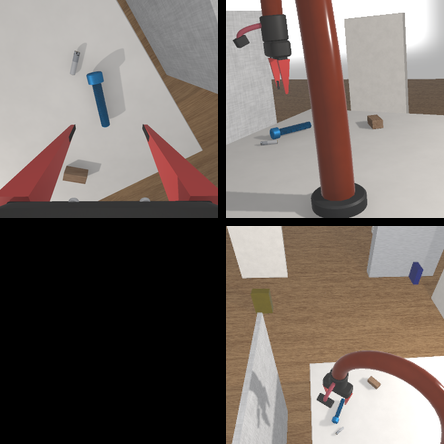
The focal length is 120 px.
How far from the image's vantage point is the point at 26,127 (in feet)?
0.979

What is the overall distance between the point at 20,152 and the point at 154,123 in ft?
1.179

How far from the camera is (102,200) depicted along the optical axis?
4.749 ft

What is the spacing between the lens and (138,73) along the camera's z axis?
24.8 centimetres

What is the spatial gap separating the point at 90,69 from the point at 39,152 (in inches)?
10.27

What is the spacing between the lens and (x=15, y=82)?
252mm

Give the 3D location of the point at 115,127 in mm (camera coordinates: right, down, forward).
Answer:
(16, 45, 302)

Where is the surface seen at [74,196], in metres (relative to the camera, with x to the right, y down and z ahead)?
(-0.115, 0.290, 0.416)

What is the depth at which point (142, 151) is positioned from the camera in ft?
1.103

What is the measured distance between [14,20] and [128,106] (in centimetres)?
26.6

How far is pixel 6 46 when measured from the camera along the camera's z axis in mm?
223

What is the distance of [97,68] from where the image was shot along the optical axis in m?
0.242

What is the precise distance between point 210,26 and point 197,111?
2.728ft

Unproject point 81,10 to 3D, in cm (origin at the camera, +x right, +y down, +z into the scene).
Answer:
(-4.7, -16.7, 20.2)

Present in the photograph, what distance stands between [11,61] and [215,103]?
1238mm

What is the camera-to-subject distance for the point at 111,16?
20.6 centimetres

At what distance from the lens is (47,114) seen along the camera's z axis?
0.284m
